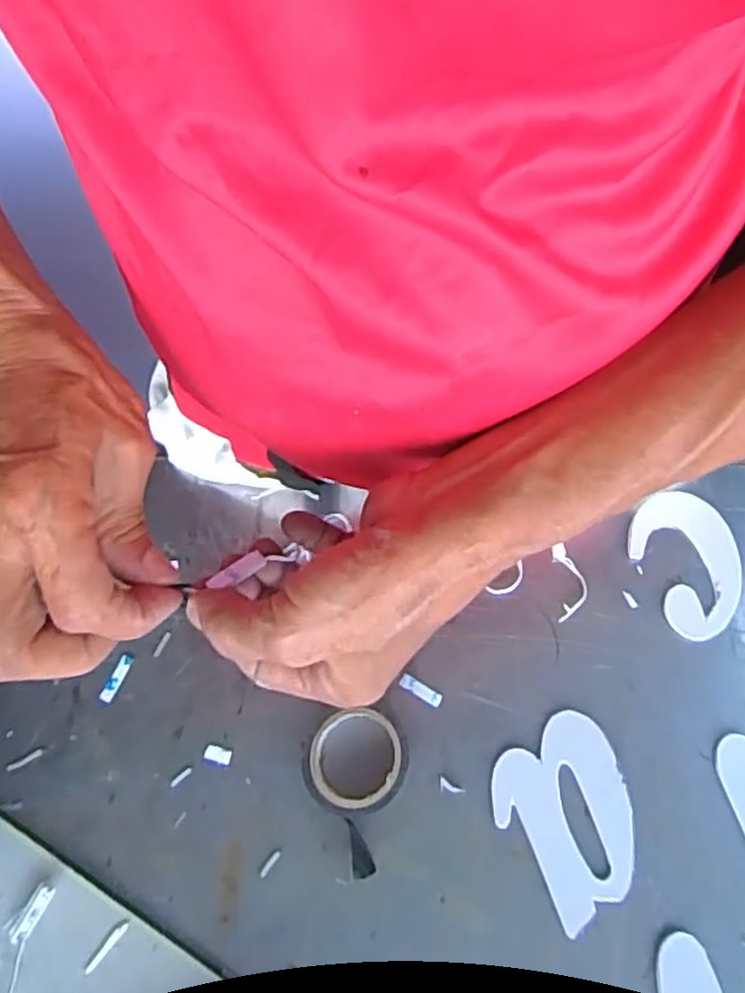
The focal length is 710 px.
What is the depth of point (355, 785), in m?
0.366
